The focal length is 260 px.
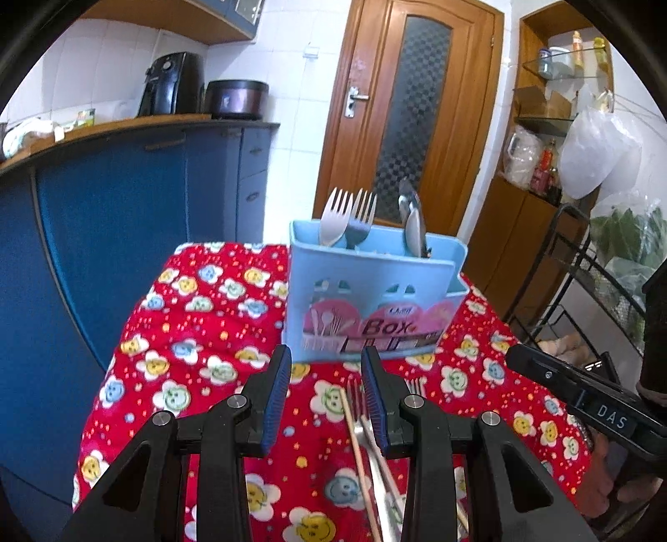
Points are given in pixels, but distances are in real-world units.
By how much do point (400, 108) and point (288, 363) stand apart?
141.5 cm

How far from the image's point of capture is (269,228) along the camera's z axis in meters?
1.542

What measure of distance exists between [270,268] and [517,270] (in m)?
0.960

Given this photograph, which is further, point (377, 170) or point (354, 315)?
point (377, 170)

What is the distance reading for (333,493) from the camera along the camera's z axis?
0.506 ft

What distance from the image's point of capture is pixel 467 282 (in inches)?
18.65

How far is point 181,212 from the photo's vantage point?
0.652 m

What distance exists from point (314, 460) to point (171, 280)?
0.319 meters

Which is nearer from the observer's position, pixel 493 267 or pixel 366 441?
pixel 366 441

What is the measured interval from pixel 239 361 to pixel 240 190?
98.9 cm

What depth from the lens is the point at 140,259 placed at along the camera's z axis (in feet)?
1.698

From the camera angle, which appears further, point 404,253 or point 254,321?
point 254,321

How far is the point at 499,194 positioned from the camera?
100.3cm

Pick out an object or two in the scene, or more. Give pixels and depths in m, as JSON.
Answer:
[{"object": "red flowered cloth", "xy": [200, 317], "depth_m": 0.289}, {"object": "fork", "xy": [359, 434], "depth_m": 0.202}, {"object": "blue box", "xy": [370, 288], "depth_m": 0.213}]

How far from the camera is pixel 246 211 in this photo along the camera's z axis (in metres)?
1.178

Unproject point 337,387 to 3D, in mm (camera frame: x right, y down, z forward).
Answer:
(9, 97, 232)

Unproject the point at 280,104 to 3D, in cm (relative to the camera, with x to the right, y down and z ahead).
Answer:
(-25.9, -97.6, 112.0)

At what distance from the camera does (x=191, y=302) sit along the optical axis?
1.025 ft
